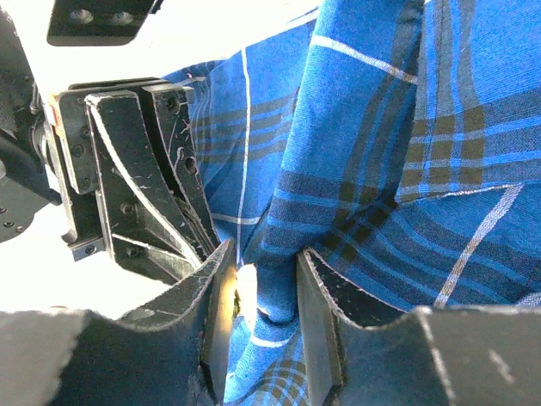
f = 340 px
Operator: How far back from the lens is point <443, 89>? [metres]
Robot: about 0.107 metres
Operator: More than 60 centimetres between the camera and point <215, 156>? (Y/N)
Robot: N
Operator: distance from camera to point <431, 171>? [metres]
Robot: about 0.110 metres
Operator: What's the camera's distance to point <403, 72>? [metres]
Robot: about 0.117 metres
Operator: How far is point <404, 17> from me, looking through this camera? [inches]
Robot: about 4.4 inches
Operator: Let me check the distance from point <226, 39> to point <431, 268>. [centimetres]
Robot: about 21.1 centimetres
